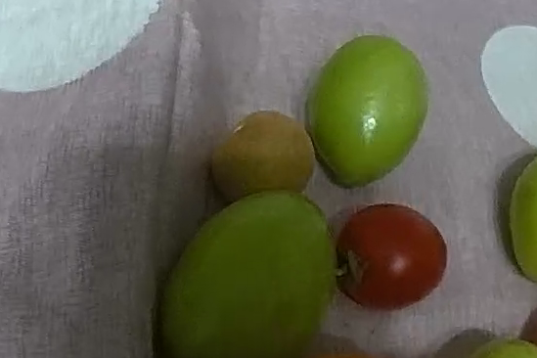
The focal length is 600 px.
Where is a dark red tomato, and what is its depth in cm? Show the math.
Pixel: (387, 246)
Opposite edges: (391, 203), (391, 308)
Size in the image = 308 - 203 = 105 px
Physical size ≈ 2.7 cm
Distance from the camera = focal length * physical size / size in the image = 600 * 2.7 / 105 = 15.4 cm
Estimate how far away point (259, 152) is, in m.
0.150
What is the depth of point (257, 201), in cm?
13.5
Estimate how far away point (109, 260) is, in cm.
11.5
